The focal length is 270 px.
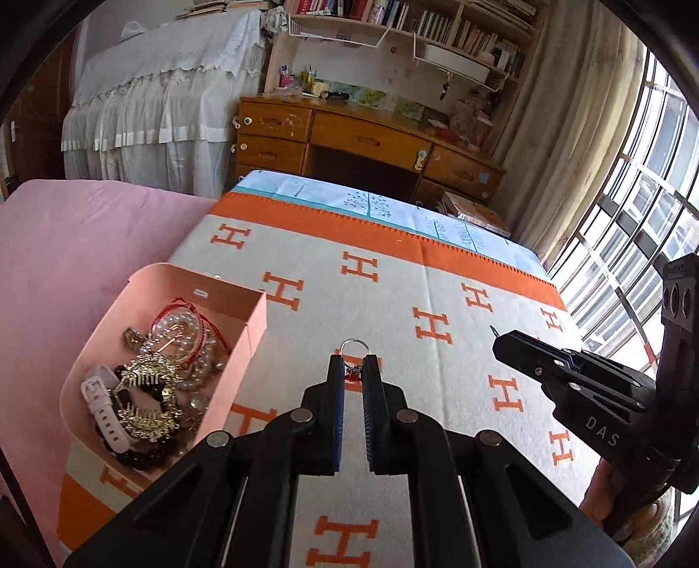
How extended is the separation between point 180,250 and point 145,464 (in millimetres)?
250

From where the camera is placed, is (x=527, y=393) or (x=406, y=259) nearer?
(x=527, y=393)

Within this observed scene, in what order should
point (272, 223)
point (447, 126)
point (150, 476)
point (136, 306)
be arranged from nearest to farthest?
1. point (150, 476)
2. point (136, 306)
3. point (272, 223)
4. point (447, 126)

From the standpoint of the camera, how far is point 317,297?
0.943 ft

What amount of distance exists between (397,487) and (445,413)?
0.278ft

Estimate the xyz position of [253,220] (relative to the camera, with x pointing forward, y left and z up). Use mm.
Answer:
(356, 134, 108)

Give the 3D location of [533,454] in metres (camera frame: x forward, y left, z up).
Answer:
(0.200, -0.199, -0.170)

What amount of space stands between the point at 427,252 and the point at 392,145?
2.535 ft

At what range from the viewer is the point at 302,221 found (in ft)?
1.236

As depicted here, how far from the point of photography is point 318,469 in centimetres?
6.2

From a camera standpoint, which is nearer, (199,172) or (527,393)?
(527,393)

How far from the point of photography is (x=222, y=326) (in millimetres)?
231

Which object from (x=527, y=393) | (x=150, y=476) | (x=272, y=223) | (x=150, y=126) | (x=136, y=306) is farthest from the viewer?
(x=150, y=126)

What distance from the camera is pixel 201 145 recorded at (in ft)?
3.021

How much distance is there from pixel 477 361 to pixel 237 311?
0.852 feet

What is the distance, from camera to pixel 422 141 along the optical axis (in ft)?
2.996

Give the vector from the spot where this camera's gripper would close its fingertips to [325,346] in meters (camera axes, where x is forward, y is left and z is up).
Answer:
(0.117, 0.021, -0.012)

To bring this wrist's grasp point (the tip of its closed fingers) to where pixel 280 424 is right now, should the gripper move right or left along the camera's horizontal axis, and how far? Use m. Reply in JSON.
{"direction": "left", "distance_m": 0.019}

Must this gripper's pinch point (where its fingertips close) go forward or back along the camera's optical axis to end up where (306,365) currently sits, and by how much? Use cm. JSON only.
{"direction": "forward", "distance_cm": 10.0}

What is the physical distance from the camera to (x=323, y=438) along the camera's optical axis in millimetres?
69

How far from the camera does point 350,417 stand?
0.206 m

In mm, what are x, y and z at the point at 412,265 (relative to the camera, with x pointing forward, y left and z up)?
(365, -89, 43)

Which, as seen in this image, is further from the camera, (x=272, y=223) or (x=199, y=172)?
(x=199, y=172)

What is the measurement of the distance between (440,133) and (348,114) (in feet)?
1.441

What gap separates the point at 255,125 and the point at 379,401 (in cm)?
121.2

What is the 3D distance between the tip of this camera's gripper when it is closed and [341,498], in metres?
0.118

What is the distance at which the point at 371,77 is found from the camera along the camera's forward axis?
1.126 meters
